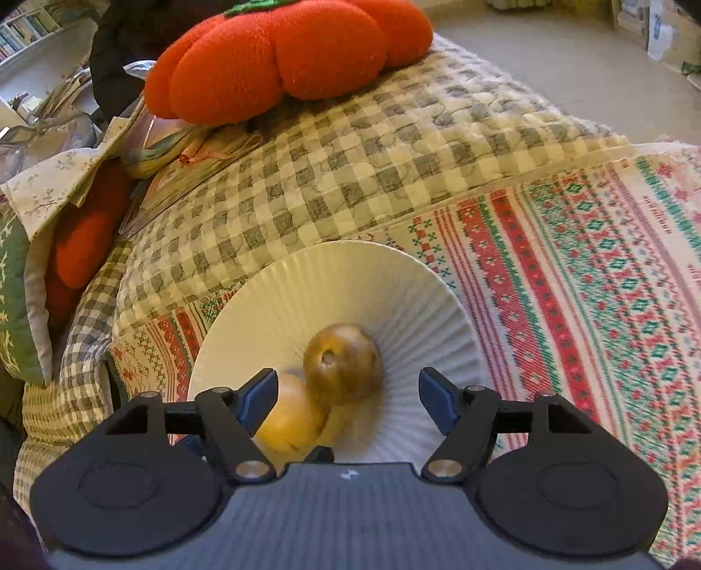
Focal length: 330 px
> How far is the spot at pixel (x=107, y=248) away from the spot at pixel (x=203, y=85)?
A: 3.0in B: 13.3in C: 6.3in
B: 13.3in
> depth from camera for the spot at pixel (x=438, y=399)
A: 4.3in B: 1.2in C: 0.7in D: 2.3in
A: 4.3in
> Identify whichever of the spot at pixel (x=448, y=151) and the spot at pixel (x=214, y=117) lies farther from the camera.
A: the spot at pixel (x=214, y=117) B: the spot at pixel (x=448, y=151)
A: the spot at pixel (x=214, y=117)
> Which is nearer to us in this shot, the spot at pixel (x=107, y=248) or the spot at pixel (x=203, y=85)?
A: the spot at pixel (x=203, y=85) B: the spot at pixel (x=107, y=248)
A: the spot at pixel (x=203, y=85)
> which one closer to camera, the spot at pixel (x=287, y=21) or the spot at pixel (x=421, y=348)?
A: the spot at pixel (x=421, y=348) B: the spot at pixel (x=287, y=21)
A: the spot at pixel (x=421, y=348)
